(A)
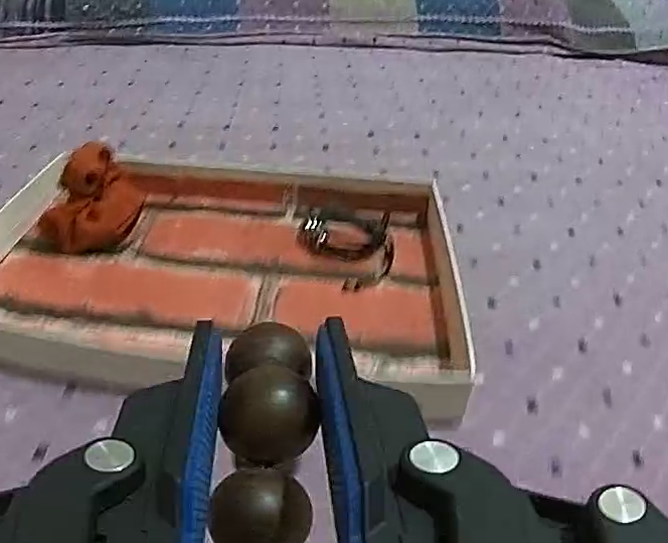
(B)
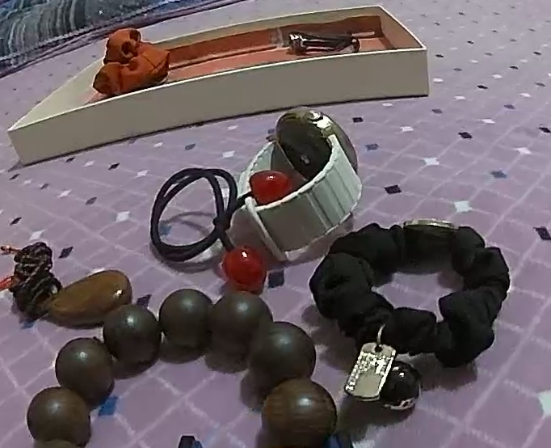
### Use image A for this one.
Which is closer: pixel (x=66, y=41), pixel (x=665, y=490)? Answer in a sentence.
Between pixel (x=66, y=41) and pixel (x=665, y=490), the one that comes first in depth is pixel (x=665, y=490).

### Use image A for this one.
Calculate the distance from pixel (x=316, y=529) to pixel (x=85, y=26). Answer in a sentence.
In the real scene, pixel (x=316, y=529) and pixel (x=85, y=26) are separated by 999 mm, point to point.

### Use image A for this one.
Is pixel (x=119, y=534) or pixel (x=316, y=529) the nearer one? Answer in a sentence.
Checking pixel (x=119, y=534) against pixel (x=316, y=529), the one with less depth is pixel (x=119, y=534).

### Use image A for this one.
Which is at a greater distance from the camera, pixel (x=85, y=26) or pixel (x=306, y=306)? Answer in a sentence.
Of pixel (x=85, y=26) and pixel (x=306, y=306), the one farther from the camera is pixel (x=85, y=26).

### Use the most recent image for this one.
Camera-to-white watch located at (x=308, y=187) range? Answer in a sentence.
The white watch located at (x=308, y=187) sits 175 mm from the camera.

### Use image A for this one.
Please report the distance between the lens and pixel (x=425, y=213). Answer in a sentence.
The distance between the lens and pixel (x=425, y=213) is 518 mm.

